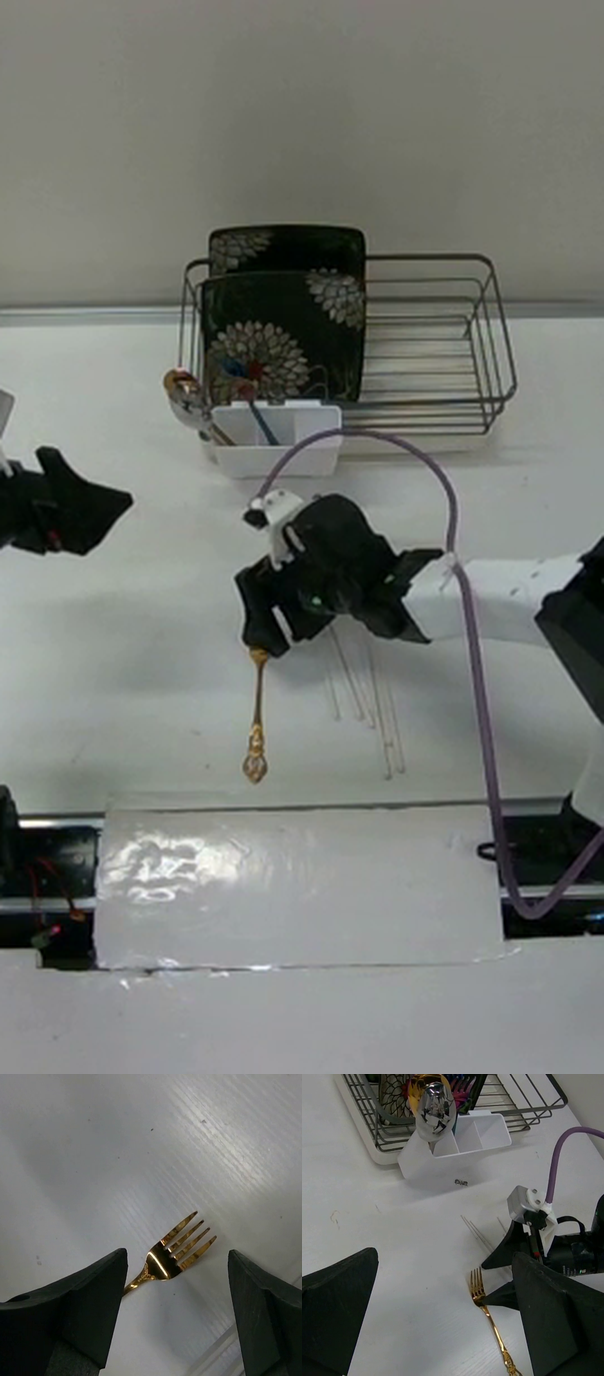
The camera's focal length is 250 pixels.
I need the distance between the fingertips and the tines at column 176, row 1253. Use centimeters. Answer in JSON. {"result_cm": 2.3}
